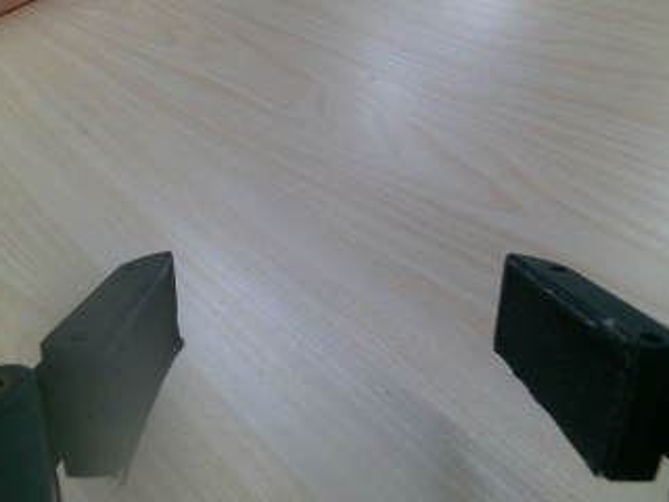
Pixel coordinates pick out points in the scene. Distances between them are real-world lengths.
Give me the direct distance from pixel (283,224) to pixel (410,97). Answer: Best guess: 4.1 inches.
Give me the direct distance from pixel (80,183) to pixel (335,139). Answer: Best guess: 5.0 inches.
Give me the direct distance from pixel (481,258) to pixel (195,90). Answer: Best guess: 7.3 inches.
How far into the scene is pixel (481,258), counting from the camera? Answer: It's 6.9 inches away.
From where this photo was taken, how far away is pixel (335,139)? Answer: Around 8.8 inches.
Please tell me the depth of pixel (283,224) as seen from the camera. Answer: Close to 7.5 inches.
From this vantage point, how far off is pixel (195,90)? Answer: Looks like 10.1 inches.
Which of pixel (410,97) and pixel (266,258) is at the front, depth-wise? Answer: Pixel (266,258) is closest.
